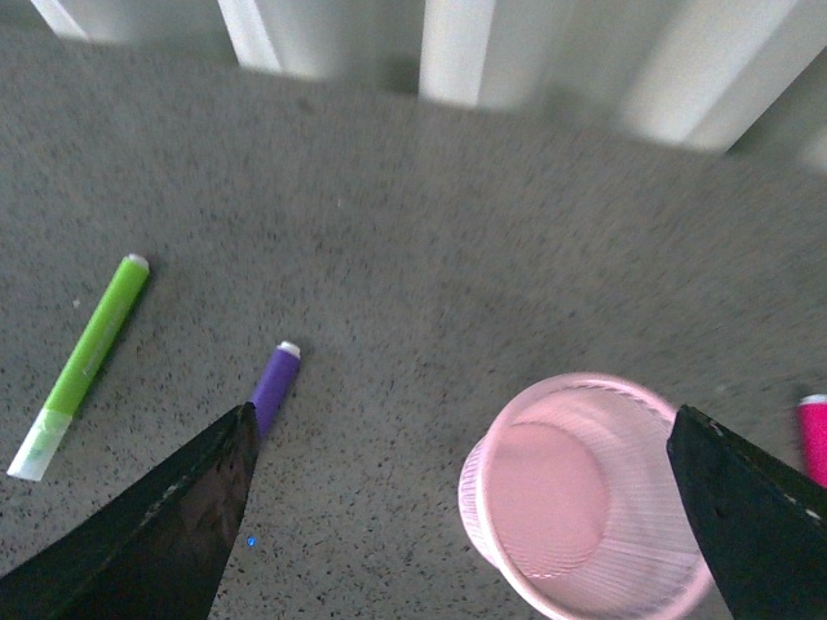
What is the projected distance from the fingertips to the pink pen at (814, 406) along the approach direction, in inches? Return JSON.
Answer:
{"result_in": 6.6}
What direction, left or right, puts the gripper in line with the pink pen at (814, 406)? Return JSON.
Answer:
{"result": "right"}
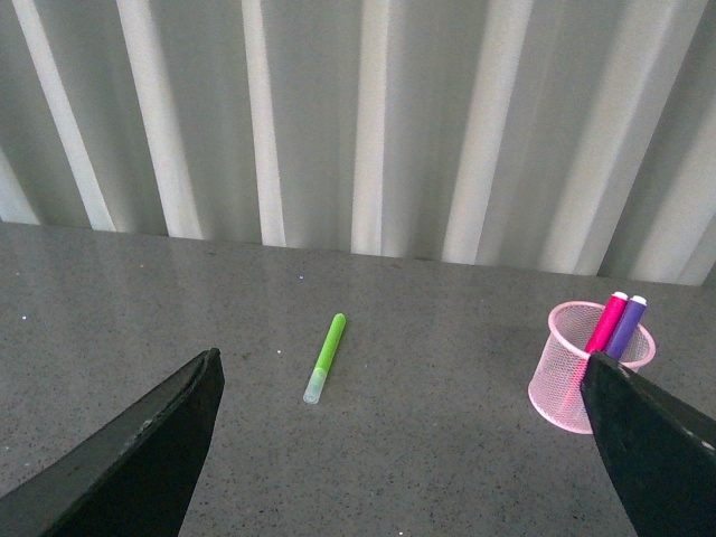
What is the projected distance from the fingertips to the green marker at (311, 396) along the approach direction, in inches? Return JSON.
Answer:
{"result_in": 9.8}
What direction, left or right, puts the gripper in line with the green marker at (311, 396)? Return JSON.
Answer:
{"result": "left"}
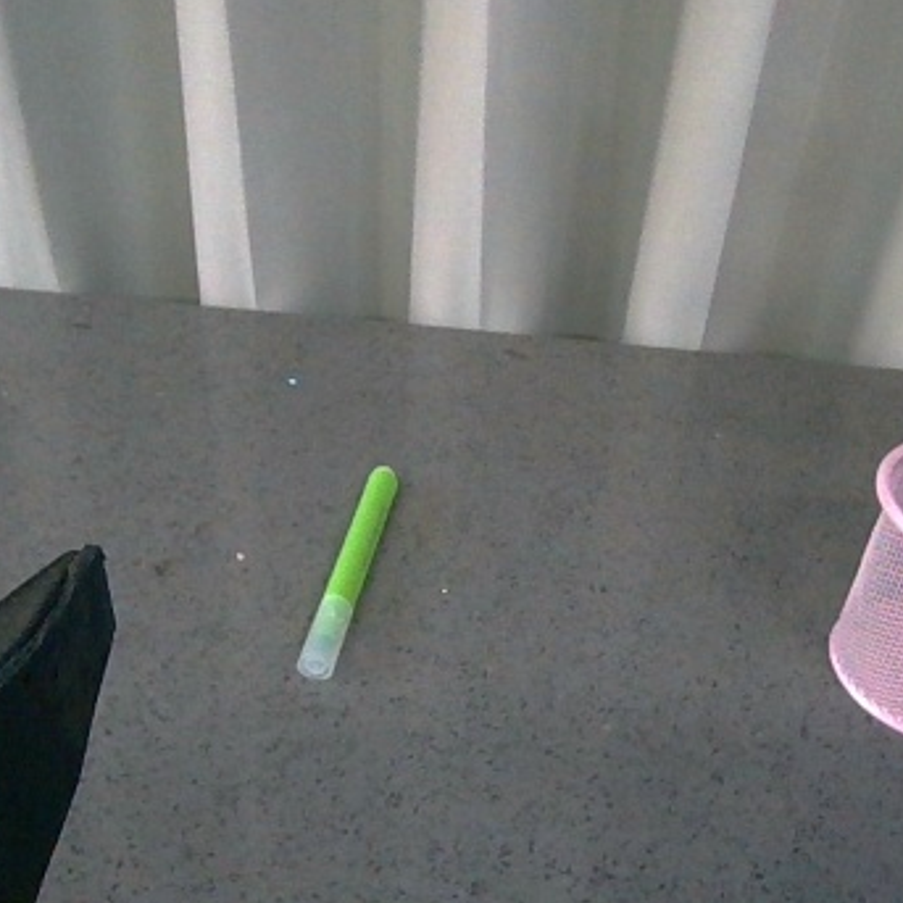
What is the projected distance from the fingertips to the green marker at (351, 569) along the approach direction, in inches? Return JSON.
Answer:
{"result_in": 11.5}
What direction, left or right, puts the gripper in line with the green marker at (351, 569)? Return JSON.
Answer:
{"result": "left"}
